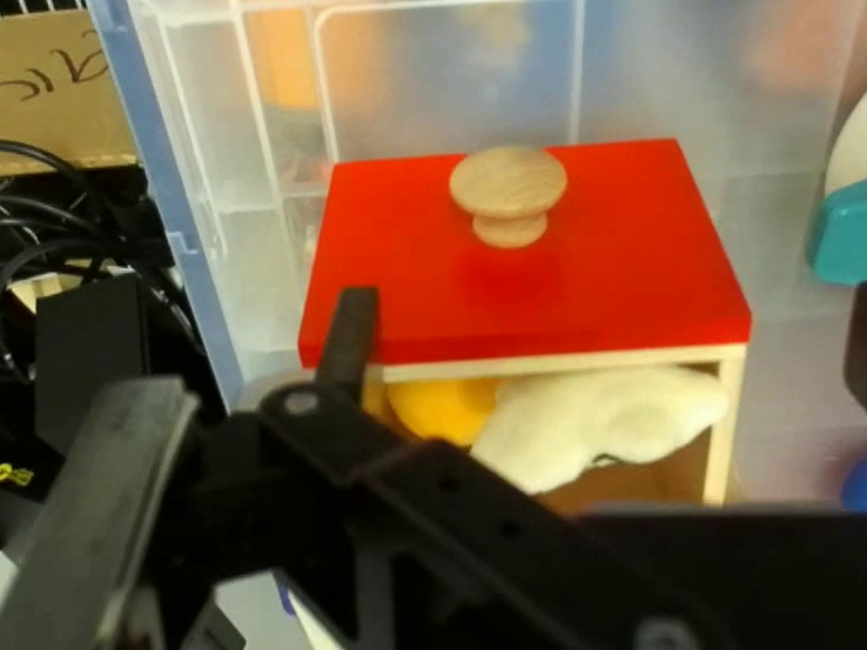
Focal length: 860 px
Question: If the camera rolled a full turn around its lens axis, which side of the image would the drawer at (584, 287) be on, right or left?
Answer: right

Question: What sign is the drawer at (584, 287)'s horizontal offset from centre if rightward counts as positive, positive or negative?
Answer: positive

